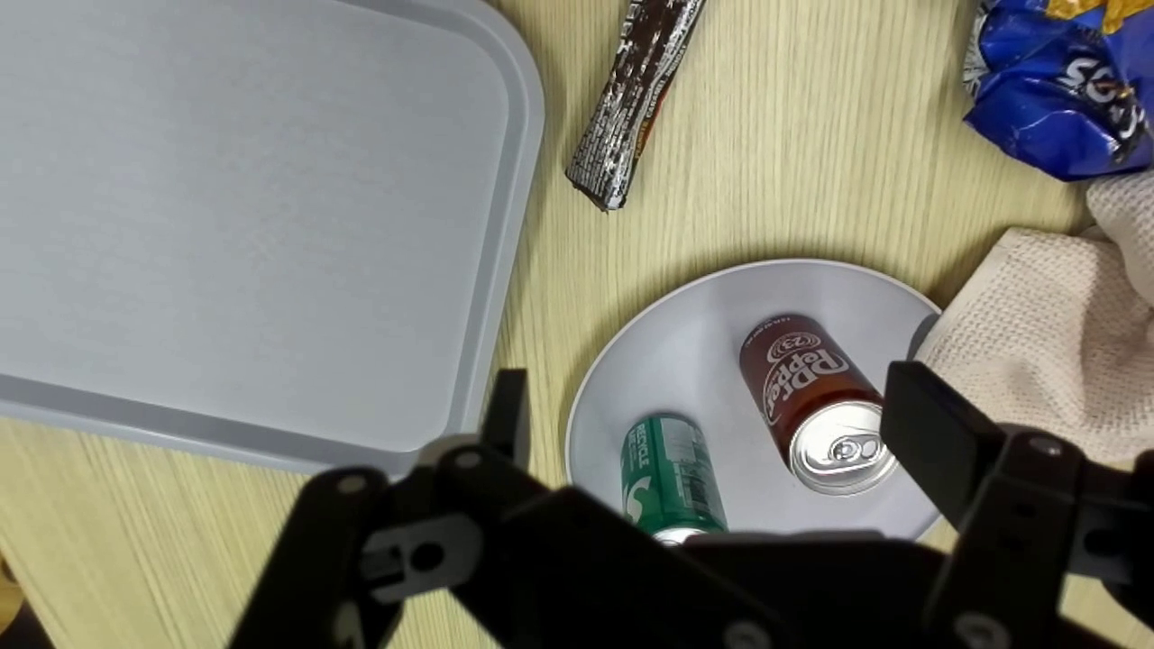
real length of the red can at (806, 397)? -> 10.9 centimeters
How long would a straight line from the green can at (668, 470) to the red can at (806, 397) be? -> 9.4 centimeters
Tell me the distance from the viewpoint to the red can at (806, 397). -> 31.5 centimeters
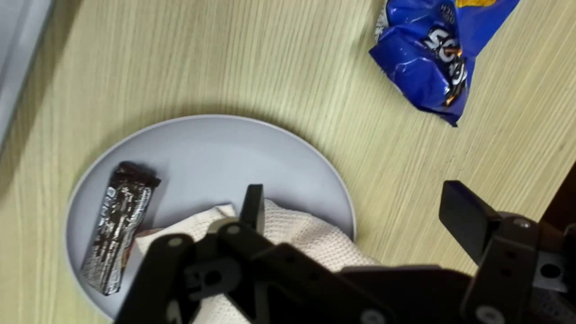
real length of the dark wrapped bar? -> 11.7 centimeters
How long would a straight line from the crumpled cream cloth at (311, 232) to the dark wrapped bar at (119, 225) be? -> 16.6 centimeters
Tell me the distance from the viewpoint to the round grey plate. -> 28.0 centimeters
